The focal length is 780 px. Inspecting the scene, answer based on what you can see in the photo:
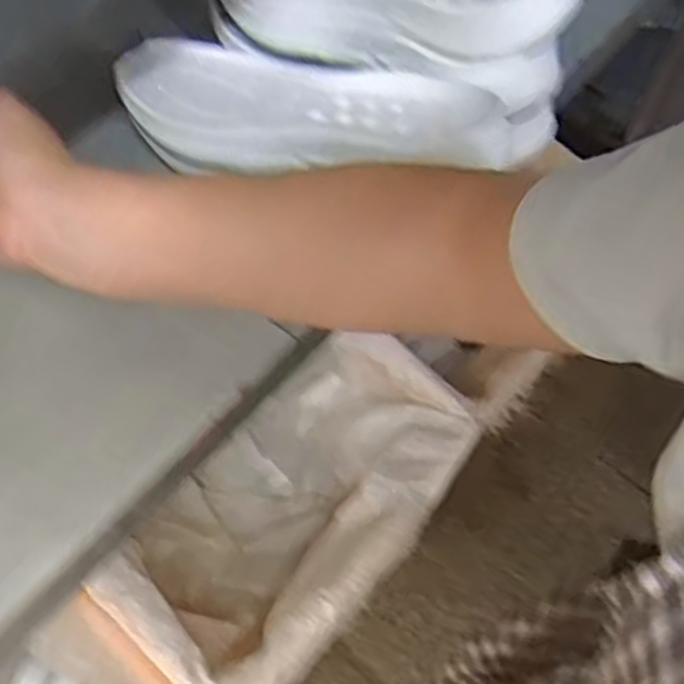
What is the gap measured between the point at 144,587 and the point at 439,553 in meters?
0.75

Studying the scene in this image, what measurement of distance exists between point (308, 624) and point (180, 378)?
1.491 feet

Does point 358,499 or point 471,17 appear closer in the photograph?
point 471,17

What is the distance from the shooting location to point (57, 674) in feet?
3.10

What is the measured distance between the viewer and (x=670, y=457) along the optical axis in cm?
26.1

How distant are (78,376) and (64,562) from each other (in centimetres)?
11.1

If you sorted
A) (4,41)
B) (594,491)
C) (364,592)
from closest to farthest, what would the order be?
(4,41) → (364,592) → (594,491)

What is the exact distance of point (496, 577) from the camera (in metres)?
1.40

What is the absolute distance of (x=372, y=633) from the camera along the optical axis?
4.296 ft

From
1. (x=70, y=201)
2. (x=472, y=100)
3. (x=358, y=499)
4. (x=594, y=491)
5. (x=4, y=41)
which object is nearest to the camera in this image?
(x=70, y=201)

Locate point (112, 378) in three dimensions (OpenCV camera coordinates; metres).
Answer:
(-0.137, 0.022, 0.455)

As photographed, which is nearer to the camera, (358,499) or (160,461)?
(160,461)

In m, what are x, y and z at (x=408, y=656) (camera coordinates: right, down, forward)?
(0.110, 0.525, 1.290)

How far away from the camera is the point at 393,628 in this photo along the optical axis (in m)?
1.32

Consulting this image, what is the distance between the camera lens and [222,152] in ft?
1.66

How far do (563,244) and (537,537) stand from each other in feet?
4.11

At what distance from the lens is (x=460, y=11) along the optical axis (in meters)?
0.50

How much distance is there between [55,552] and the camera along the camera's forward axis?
40.1 centimetres

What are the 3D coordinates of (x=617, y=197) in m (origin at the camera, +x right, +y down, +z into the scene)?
(0.091, -0.048, 0.278)

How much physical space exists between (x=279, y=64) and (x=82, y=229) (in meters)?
0.27

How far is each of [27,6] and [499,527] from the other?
3.764 ft

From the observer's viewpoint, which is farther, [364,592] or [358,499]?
[358,499]

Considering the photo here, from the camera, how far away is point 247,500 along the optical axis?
47.34 inches
